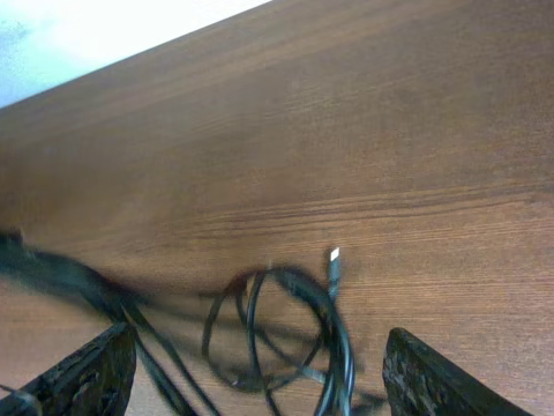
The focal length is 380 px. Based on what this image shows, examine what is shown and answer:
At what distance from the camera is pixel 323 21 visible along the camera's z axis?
1.836ft

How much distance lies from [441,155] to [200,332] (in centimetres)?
33.6

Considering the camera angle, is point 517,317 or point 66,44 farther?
point 66,44

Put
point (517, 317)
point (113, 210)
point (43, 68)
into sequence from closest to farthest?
point (517, 317) < point (113, 210) < point (43, 68)

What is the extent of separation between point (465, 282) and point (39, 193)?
2.319 feet

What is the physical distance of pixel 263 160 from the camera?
1.641 ft

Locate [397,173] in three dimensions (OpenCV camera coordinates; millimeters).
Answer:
(133, -37, 418)

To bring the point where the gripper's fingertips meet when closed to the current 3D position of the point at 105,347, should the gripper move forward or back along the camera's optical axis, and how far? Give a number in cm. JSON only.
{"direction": "back", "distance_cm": 1.8}

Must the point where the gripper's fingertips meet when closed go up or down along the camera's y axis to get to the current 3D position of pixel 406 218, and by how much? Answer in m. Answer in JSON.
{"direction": "up", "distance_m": 0.023}

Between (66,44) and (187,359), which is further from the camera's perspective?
(66,44)

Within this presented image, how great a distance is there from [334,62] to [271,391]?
42.0 cm

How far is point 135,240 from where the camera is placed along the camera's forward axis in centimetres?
53.5

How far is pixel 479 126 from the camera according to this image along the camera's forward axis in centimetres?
40.4

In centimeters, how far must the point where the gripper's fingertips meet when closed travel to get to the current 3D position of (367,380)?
29.7

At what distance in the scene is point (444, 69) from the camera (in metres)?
0.447

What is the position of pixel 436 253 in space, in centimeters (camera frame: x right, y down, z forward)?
(15.6, 4.5, 37.1)

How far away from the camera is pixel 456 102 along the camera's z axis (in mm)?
426

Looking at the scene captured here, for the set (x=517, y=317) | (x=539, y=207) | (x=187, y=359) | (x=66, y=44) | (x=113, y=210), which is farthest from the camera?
(x=66, y=44)

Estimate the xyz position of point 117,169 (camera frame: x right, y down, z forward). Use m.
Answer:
(-0.268, -0.065, 0.618)

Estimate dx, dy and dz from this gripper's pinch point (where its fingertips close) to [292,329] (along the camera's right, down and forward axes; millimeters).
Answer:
(20, 94, 301)

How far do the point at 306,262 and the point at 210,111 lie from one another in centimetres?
29.9

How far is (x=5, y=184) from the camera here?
74.4cm

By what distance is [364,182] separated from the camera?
0.430 metres

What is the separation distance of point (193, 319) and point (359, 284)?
20.3cm

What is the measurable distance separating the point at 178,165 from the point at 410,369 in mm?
523

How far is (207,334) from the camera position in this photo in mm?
432

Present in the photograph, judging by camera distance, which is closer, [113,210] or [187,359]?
[187,359]
